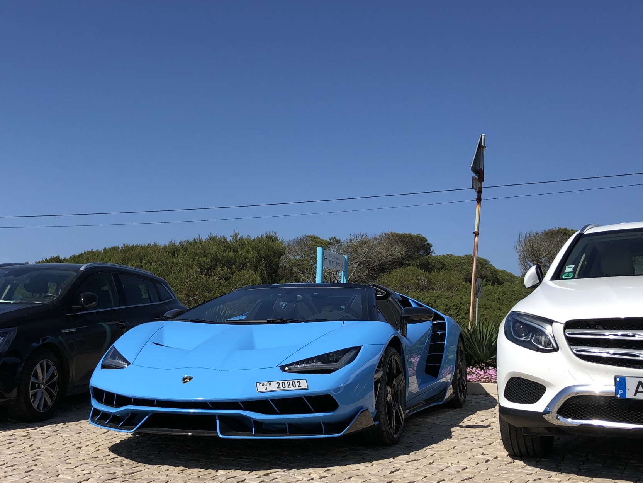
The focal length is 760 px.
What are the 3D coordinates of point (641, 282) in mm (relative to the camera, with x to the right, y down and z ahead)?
(2031, 269, 4996)

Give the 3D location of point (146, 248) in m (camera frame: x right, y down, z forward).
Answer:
(-8.80, 0.37, 37.38)

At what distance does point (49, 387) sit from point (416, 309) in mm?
3406

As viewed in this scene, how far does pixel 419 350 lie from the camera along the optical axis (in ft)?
21.4

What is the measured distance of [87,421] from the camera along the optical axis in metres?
6.57

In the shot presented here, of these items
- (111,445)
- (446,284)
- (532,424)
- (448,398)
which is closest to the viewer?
(532,424)

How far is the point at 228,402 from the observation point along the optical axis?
4.62 m

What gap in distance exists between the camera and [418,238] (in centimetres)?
5992

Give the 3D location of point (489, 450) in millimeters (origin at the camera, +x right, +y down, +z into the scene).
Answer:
(1222, 1526, 5574)

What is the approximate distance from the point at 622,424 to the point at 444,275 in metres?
48.1

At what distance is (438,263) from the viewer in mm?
56037

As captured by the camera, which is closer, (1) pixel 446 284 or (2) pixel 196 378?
(2) pixel 196 378

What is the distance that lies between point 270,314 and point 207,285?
26600 mm

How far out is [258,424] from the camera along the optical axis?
4.65 m

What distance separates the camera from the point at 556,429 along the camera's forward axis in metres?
4.49

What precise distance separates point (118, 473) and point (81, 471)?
0.87 feet

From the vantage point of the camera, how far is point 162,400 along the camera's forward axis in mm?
4655

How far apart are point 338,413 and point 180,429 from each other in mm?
1003

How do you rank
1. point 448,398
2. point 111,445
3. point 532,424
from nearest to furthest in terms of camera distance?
point 532,424
point 111,445
point 448,398

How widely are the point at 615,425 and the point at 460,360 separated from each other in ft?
11.7

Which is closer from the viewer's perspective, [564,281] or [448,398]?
[564,281]

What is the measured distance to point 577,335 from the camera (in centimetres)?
453

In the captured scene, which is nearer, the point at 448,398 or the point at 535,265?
the point at 535,265
